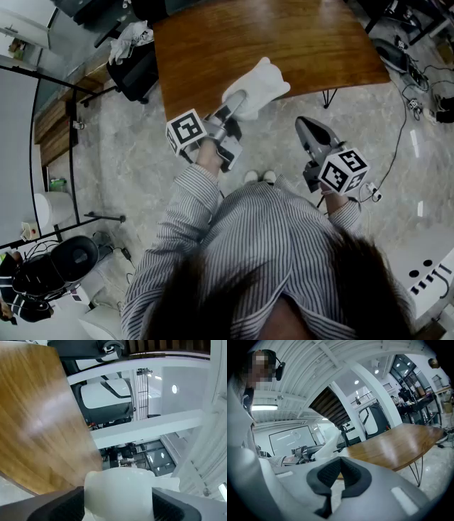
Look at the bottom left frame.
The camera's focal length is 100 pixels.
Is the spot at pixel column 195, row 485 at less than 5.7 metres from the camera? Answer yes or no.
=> Yes
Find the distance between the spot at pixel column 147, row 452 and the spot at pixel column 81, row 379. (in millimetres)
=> 7669 millimetres
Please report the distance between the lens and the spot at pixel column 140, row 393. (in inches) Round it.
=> 278 inches
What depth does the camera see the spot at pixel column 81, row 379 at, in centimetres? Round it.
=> 115 centimetres
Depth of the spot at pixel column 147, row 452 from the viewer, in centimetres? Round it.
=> 764 centimetres
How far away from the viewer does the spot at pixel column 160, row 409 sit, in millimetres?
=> 7570 millimetres
